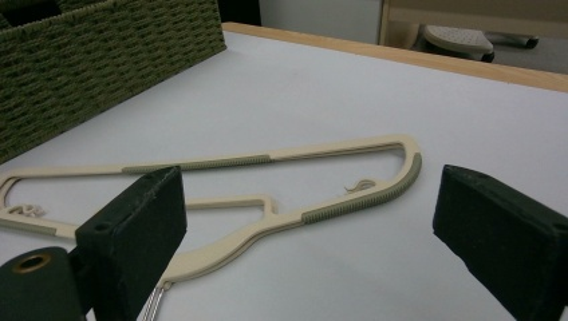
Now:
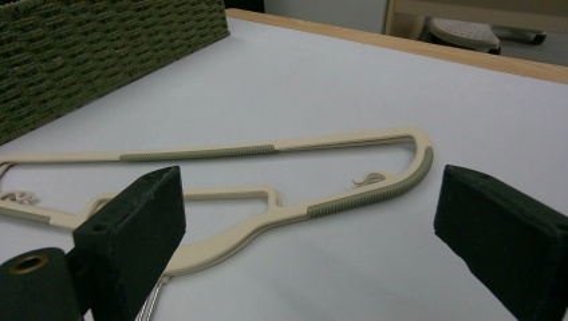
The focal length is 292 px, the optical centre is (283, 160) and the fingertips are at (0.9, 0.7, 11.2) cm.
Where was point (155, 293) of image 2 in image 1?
[157, 299]
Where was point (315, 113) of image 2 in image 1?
[309, 122]
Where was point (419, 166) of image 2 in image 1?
[408, 172]
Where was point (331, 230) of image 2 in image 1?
[325, 235]
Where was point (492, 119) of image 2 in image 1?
[479, 125]
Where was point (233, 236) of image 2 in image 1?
[231, 242]
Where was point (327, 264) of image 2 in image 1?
[322, 267]
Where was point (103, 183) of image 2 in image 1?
[107, 195]
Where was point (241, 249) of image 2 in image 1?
[239, 255]
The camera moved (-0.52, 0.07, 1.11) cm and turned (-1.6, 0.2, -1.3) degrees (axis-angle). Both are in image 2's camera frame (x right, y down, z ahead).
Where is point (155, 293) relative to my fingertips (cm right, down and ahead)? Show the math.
Same point in image 1: (157, 299)
Lens distortion: small
Corrected for the turn = (157, 299) rotated by (1.6, -0.2, 1.3) degrees = (154, 286)
Parallax in y = 286 - 293 = -7 px, too small to triangulate
Depth by eye ≈ 18.1 cm
Right of the camera ≈ -8.0 cm
Down from the camera ≈ 8.4 cm
From the fingertips = (right, down, depth) - fingertips = (-8.0, 8.4, 18.1) - (0.9, 0.7, 11.2) = (-8.9, 7.7, 6.9) cm
Between the fingers? no
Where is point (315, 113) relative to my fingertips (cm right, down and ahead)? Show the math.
Same point in image 1: (309, 122)
Lens distortion: small
Corrected for the turn = (309, 122) rotated by (1.6, -0.2, 1.3) degrees = (309, 114)
Parallax in x = 309 - 315 = -6 px, too small to triangulate
Depth by eye ≈ 31.2 cm
Right of the camera = (x - centre x) · depth / focal length = (315 - 283) · 31.2 / 292 = 3.4 cm
Down from the camera = (y - centre y) · depth / focal length = (113 - 160) · 31.2 / 292 = -5.0 cm
From the fingertips = (right, down, depth) - fingertips = (3.4, -5.0, 31.2) - (0.9, 0.7, 11.2) = (2.5, -5.7, 20.0) cm
Between the fingers? no
